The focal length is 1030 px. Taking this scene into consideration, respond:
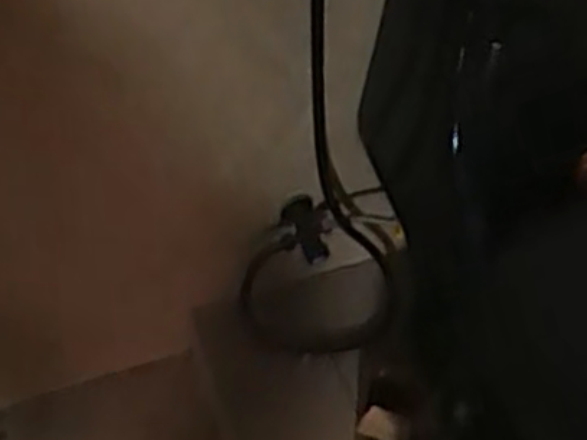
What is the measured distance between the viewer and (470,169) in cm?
127.9

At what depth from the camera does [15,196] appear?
4.444ft

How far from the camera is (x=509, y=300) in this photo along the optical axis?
1308 millimetres

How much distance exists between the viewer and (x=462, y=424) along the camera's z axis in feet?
4.320

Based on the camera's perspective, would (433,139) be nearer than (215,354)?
Yes

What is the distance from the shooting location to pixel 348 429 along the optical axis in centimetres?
142.6

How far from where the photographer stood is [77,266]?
141.0cm

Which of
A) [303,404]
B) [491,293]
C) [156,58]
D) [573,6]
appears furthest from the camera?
[303,404]

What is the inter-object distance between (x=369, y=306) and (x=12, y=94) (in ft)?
1.961

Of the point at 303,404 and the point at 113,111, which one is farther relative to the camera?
the point at 303,404

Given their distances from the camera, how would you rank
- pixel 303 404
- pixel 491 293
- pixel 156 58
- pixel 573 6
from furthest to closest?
pixel 303 404
pixel 491 293
pixel 156 58
pixel 573 6

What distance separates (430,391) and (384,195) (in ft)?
0.869

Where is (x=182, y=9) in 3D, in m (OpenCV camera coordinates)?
(-0.120, -0.228, 1.107)

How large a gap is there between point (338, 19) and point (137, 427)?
2.152 feet

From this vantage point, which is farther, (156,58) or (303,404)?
(303,404)

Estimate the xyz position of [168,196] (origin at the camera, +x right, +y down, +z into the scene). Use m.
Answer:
(-0.162, -0.031, 1.343)

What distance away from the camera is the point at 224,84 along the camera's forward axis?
119.1 cm

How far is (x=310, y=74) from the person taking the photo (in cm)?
118.9

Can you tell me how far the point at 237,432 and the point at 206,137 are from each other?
0.429 m

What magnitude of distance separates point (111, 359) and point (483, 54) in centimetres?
71.4

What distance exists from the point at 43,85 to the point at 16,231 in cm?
23.8

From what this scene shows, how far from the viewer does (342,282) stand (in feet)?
4.961

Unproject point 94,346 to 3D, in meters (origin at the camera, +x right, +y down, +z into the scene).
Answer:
(-0.279, 0.177, 1.470)
